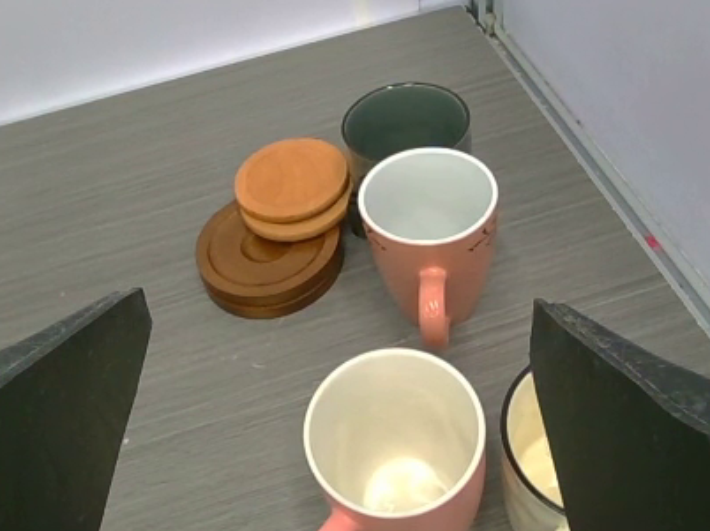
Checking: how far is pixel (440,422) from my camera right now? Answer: 14.1 in
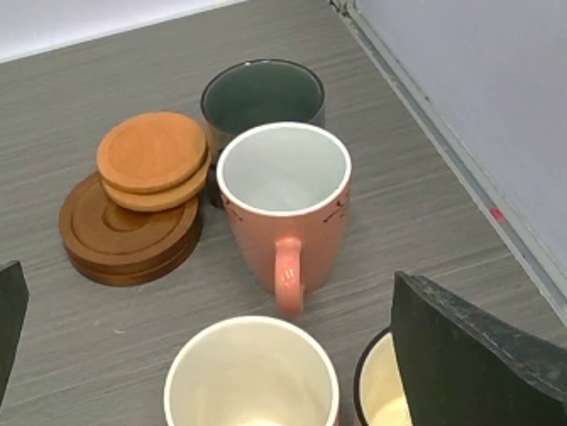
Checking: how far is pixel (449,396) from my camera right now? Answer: 4.6 in
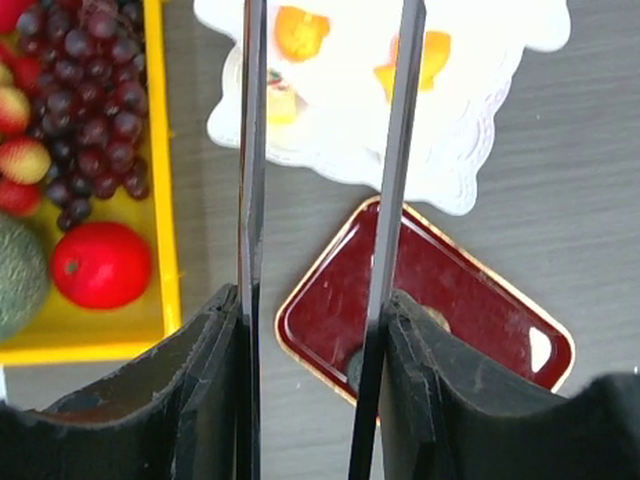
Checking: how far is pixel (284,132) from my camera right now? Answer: 19.2 in
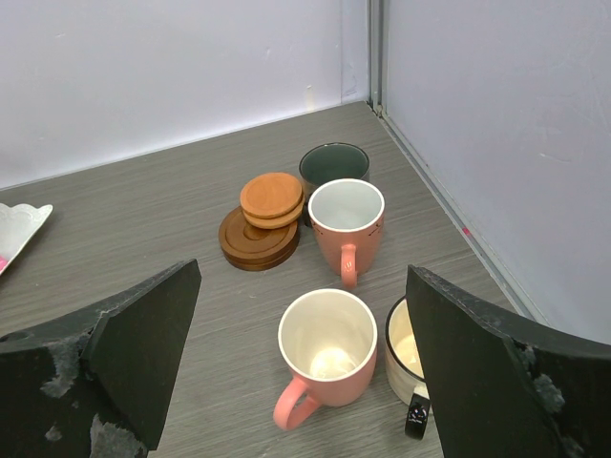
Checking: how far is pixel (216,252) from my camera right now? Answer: 20.4 in
